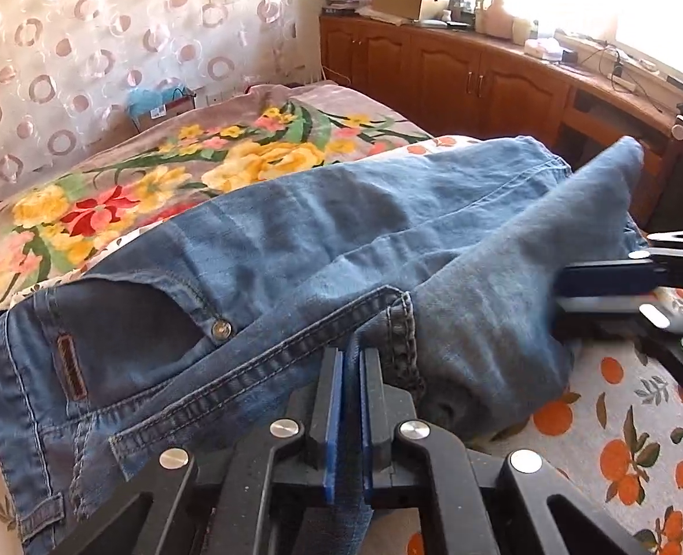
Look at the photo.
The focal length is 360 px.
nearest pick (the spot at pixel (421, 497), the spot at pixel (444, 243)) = The spot at pixel (421, 497)
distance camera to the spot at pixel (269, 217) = 21.2 centimetres
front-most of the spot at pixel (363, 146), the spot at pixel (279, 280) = The spot at pixel (279, 280)
